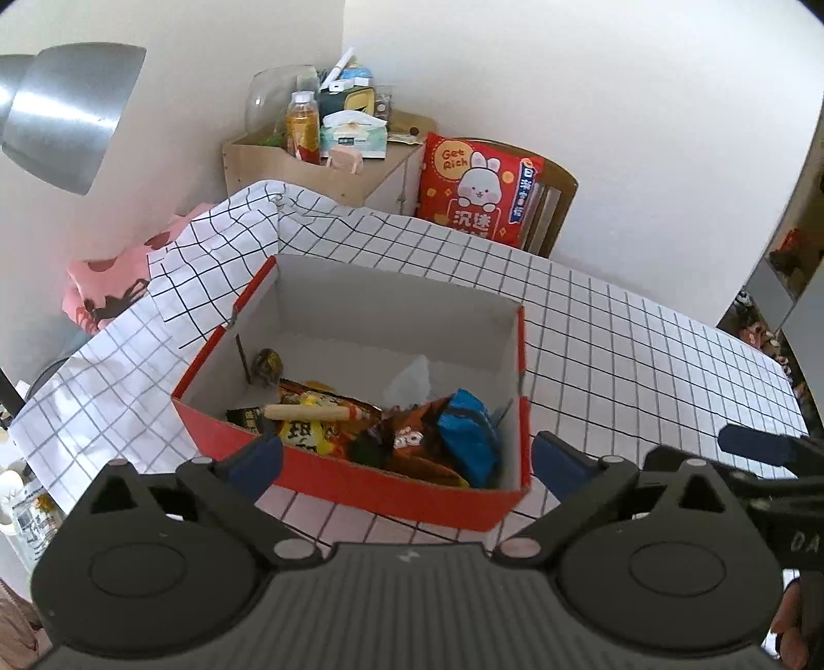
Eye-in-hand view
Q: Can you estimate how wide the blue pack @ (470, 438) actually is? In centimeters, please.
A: I'd say 4.3 centimeters.
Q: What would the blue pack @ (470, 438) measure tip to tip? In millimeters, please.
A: About 78 millimeters, I think.
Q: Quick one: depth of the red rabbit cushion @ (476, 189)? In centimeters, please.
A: The depth is 103.7 centimeters.
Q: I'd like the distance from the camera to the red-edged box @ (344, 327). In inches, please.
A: 17.6 inches.
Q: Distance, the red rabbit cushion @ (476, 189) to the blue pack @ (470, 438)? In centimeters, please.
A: That's roughly 90.9 centimeters.
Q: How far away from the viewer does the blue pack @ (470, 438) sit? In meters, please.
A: Roughly 0.305 meters.
